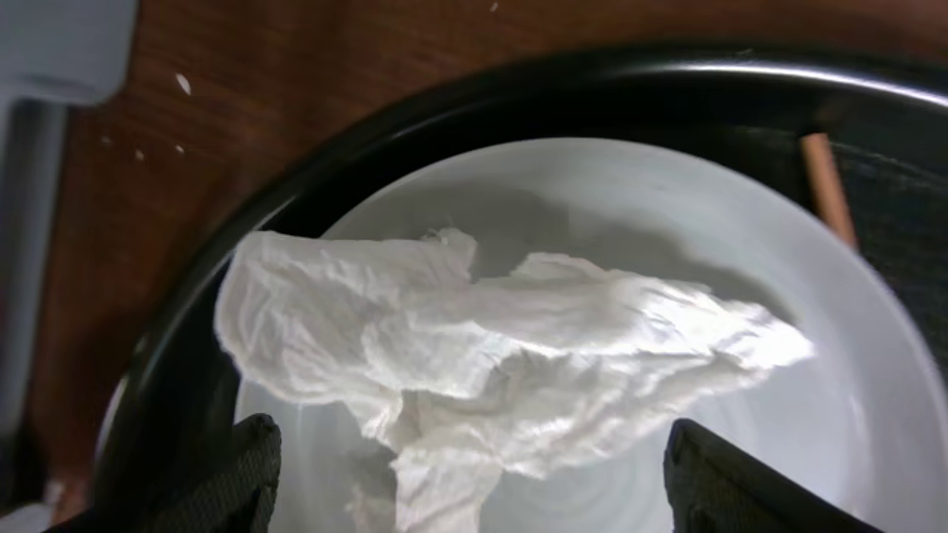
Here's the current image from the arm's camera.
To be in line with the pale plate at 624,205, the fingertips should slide 3.8 cm to the right.
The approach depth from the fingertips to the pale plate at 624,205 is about 4.1 cm.
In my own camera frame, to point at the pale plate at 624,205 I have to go up.
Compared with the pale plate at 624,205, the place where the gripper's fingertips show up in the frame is lower.
